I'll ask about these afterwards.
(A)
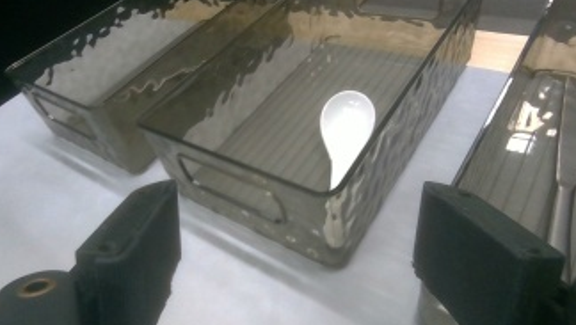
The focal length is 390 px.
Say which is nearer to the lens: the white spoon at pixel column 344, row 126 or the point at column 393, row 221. the point at column 393, row 221
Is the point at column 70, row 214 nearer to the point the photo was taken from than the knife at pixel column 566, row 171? no
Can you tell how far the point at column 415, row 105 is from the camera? about 257 millimeters
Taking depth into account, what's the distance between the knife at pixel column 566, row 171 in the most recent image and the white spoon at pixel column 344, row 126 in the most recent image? about 149 millimeters
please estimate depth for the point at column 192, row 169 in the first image about 259 millimeters
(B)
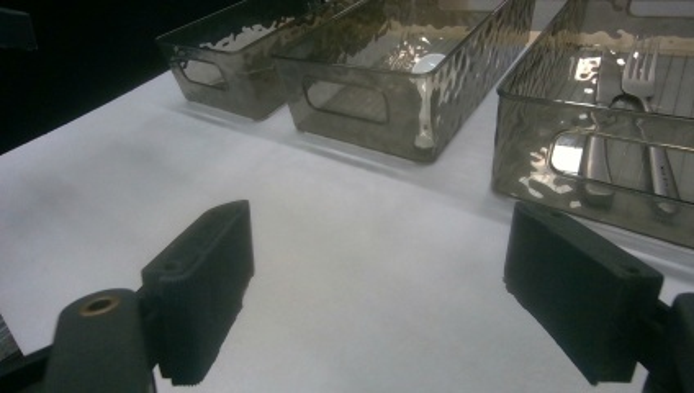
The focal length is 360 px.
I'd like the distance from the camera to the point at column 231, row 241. about 79 millimeters
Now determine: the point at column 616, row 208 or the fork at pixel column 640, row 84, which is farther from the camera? the fork at pixel column 640, row 84
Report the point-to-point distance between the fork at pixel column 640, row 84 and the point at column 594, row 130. about 191 millimeters
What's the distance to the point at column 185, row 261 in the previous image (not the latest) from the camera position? about 262 millimeters
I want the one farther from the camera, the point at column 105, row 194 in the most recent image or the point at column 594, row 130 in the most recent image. the point at column 105, row 194 in the most recent image
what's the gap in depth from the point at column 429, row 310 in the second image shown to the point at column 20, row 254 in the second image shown about 98 millimeters
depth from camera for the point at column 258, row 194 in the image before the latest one about 233 millimeters
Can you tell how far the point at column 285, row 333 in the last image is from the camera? about 200 millimeters
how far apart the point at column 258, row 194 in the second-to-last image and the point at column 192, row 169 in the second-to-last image about 55 millimeters
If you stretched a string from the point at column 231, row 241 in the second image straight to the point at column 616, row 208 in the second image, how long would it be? about 218 millimeters
